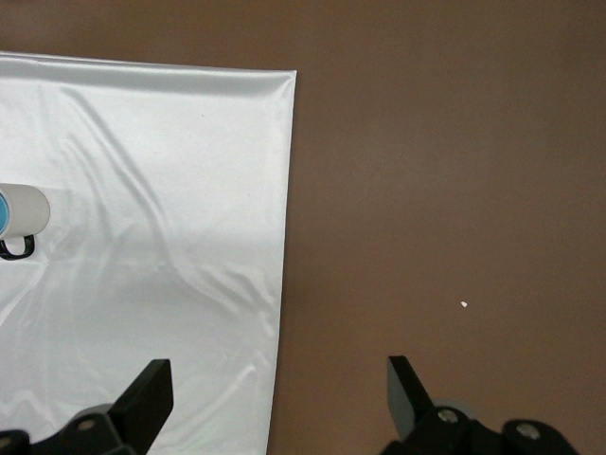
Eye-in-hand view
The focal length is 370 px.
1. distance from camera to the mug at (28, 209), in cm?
59.5 cm
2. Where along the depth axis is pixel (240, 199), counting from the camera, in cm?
60.8 cm
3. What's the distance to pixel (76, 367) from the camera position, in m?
0.651 m
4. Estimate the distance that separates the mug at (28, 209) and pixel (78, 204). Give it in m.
0.071 m
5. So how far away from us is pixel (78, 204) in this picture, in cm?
62.3 cm
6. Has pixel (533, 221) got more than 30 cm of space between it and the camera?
yes
